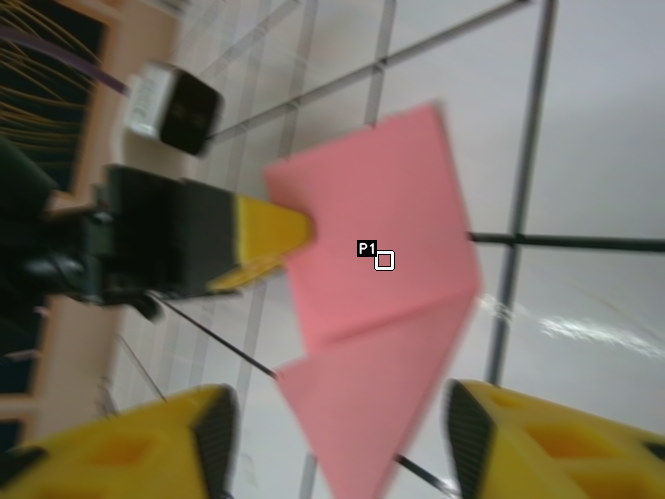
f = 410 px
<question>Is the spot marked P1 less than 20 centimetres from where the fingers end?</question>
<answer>yes</answer>
